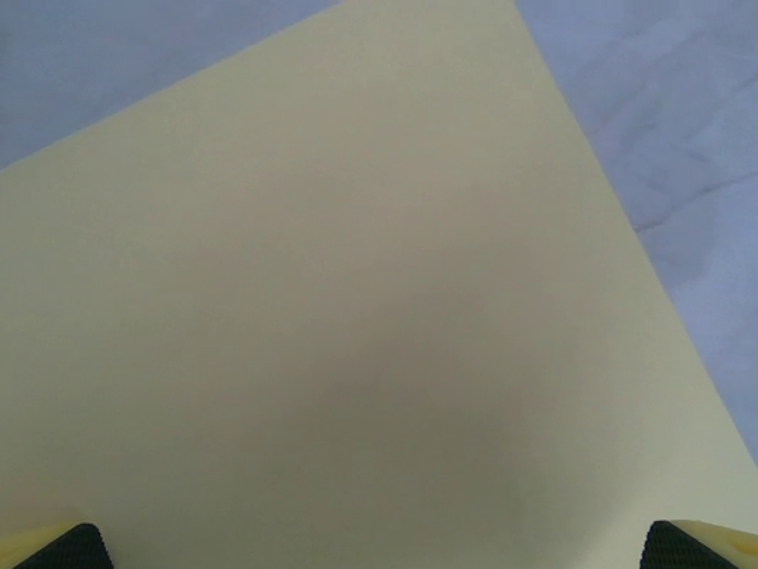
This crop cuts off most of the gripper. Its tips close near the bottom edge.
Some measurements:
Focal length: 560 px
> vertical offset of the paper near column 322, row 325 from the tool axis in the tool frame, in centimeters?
Up 3.0 centimetres.
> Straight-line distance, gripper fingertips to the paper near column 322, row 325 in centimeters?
Roughly 4.0 centimetres.
